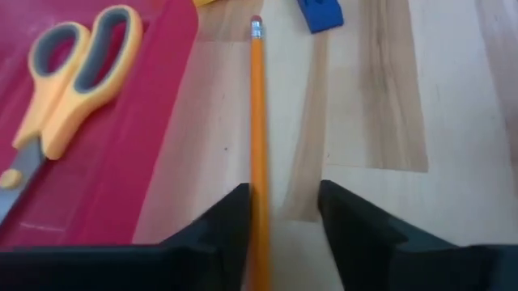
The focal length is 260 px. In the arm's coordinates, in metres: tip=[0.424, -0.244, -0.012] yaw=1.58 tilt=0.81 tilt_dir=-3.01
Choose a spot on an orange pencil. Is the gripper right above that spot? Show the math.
Orange pencil: pixel (258, 162)
Where the gripper would land: (285, 193)
Error right in the picture ~ -0.010 m
Error up in the picture ~ 0.011 m
Picture right, in the arm's axes = (cos(yaw), sin(yaw)) = (cos(1.58), sin(1.58)) = (-0.009, 1.000)
Picture up, in the arm's axes = (-sin(yaw), cos(yaw)) = (-1.000, -0.009)
Move = error right * picture right + error up * picture up = -0.010 * (-0.009, 1.000) + 0.011 * (-1.000, -0.009) = (-0.011, -0.010) m
New position = tip + move = (0.424, -0.244) + (-0.011, -0.010) = (0.413, -0.254) m
Distance to move = sqrt((-0.011)**2 + (-0.010)**2) = 0.015 m
Lined up (within 0.02 m)? 0.015 < 0.02, so yes
